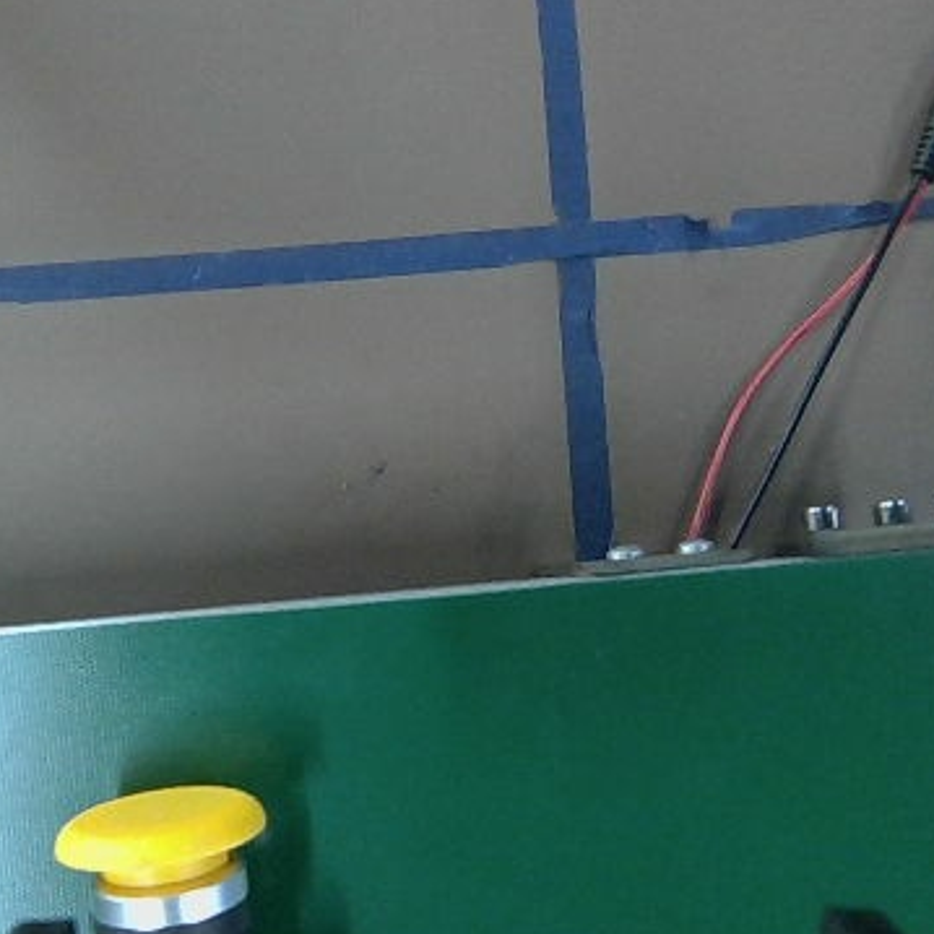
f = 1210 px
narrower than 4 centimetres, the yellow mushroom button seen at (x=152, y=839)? yes
